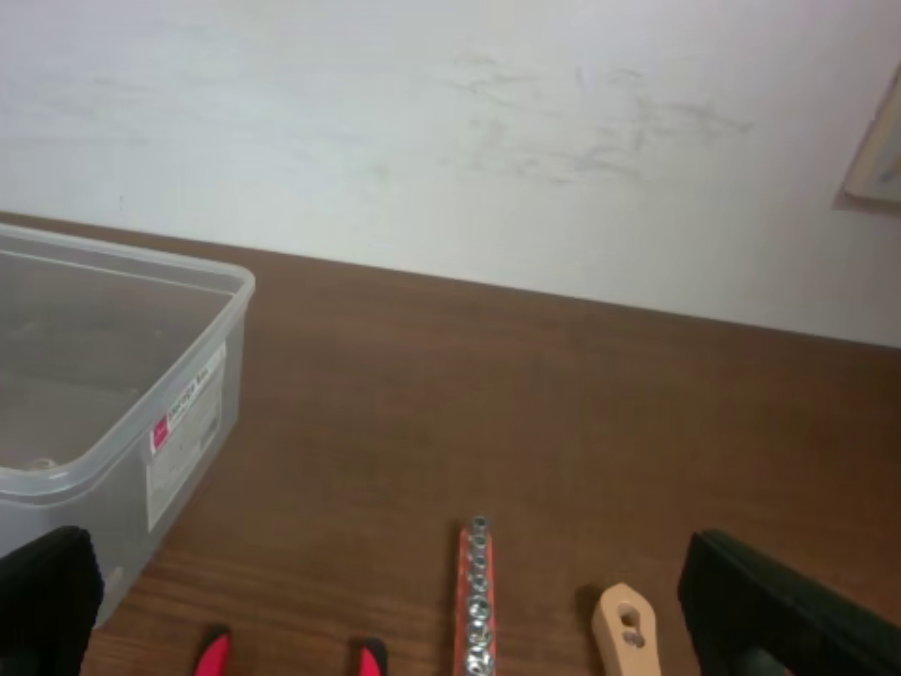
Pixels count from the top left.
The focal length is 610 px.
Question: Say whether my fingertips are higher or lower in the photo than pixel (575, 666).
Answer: The fingertips are higher in the photo.

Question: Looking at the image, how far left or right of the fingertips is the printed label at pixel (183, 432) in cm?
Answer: Close to 10cm to the left.

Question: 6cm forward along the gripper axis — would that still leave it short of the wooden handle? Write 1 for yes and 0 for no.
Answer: 1

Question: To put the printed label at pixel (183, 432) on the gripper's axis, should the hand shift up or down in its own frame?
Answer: Go down.

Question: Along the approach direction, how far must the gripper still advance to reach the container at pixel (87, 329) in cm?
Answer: The container: 27cm.

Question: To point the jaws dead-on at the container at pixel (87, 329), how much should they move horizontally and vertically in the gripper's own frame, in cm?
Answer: Shift 19cm to the left and 8cm down.

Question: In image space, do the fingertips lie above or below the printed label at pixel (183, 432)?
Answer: In the photo, the fingertips are below the printed label at pixel (183, 432).

